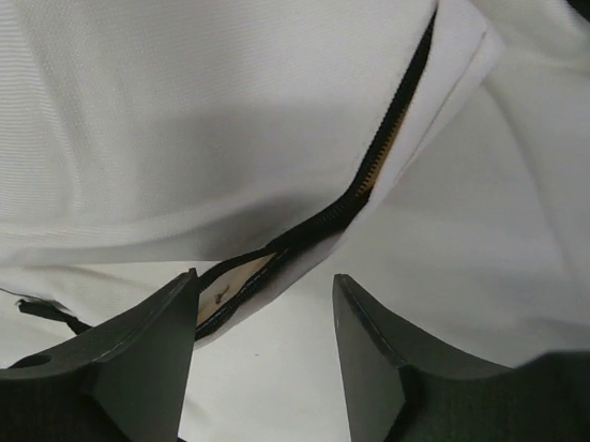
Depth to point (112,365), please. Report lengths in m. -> Point (112,365) sits about 0.074 meters away.
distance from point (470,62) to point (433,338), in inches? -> Just about 3.6 inches.
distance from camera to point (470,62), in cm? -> Estimated at 13.3 centimeters.
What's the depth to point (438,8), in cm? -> Maybe 12.7 centimeters.
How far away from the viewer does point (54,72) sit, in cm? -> I'd estimate 10.0 centimeters.
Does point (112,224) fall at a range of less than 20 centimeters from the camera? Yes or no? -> Yes
